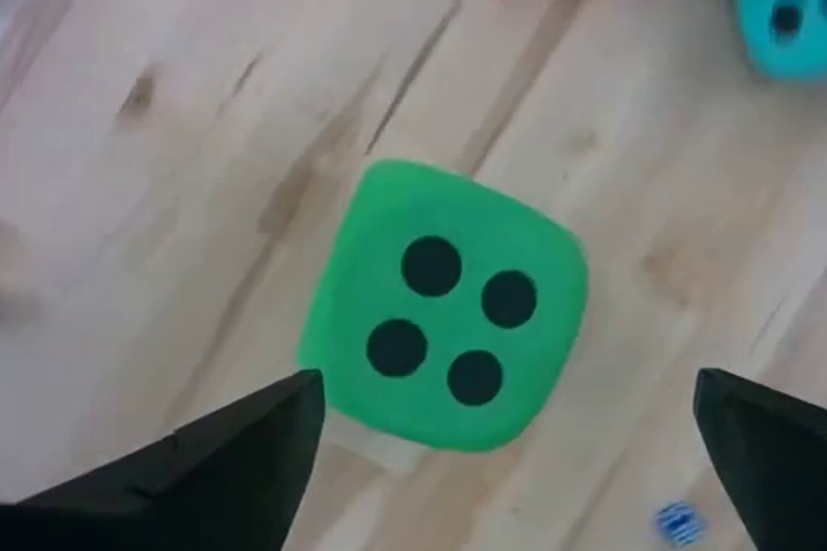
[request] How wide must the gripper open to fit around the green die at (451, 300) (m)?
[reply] 0.076 m
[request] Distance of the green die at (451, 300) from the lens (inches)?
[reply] 5.9 in
